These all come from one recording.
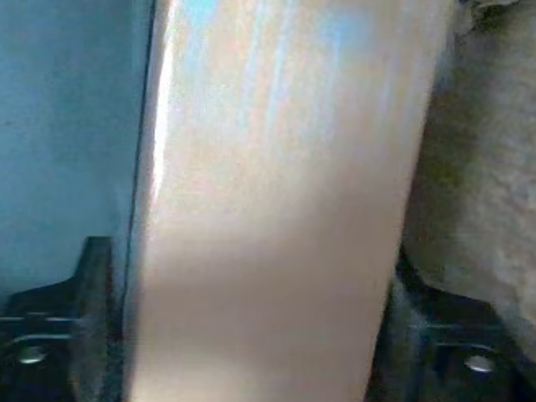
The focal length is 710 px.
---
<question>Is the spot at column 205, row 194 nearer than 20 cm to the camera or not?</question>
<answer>yes</answer>
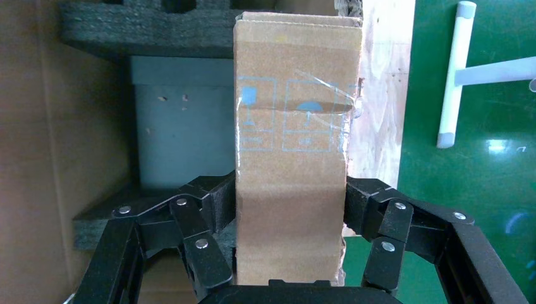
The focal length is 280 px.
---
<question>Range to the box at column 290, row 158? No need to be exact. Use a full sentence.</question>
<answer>By my estimate, the box at column 290, row 158 is 12 cm from the camera.</answer>
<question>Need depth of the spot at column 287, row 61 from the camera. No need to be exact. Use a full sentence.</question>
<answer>Relative to the camera, the spot at column 287, row 61 sits at a depth of 11 cm.</answer>
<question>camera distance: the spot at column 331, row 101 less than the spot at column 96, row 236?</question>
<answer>yes</answer>
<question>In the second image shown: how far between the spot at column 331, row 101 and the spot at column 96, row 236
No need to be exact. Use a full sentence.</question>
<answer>From the spot at column 331, row 101 to the spot at column 96, row 236 it is 37 cm.</answer>
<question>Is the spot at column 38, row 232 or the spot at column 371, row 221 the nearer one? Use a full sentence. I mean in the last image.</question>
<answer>Checking the spot at column 38, row 232 against the spot at column 371, row 221, the one with less depth is the spot at column 371, row 221.</answer>
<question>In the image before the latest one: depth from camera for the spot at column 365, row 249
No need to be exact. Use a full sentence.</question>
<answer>The distance from the camera to the spot at column 365, row 249 is 13 cm.</answer>
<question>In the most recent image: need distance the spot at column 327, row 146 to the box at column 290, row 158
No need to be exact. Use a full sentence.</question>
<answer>From the spot at column 327, row 146 to the box at column 290, row 158 it is 2 cm.</answer>
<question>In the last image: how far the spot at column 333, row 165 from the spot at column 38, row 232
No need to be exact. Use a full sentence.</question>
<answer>Measured in 3D, the distance from the spot at column 333, row 165 to the spot at column 38, row 232 is 33 cm.</answer>
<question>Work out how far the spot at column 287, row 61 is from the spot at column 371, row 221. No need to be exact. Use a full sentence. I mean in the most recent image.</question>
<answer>The spot at column 287, row 61 and the spot at column 371, row 221 sit about 8 cm from each other.</answer>
